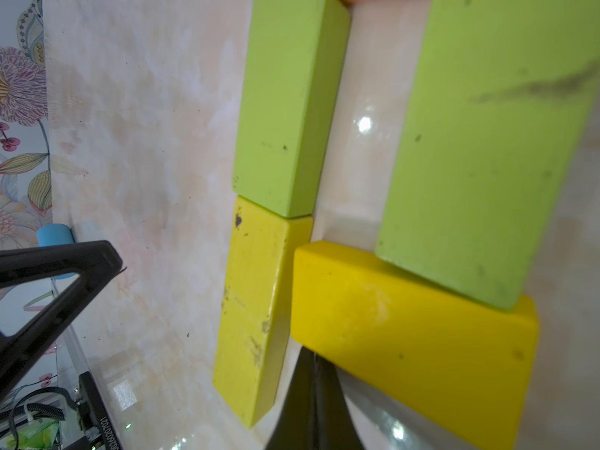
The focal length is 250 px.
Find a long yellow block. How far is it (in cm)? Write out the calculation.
Pixel: (441, 351)
Endpoints: (292, 315), (528, 380)
Apparent size = √((528 - 292)² + (380 - 315)²) = 245 px
Actual size ≈ 6.1 cm
Distance = focal length × actual size / apparent size = 250 × 6.1 / 245 = 6.2 cm
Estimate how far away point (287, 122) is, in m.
0.077
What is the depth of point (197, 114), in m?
0.131
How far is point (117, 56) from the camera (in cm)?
18.3
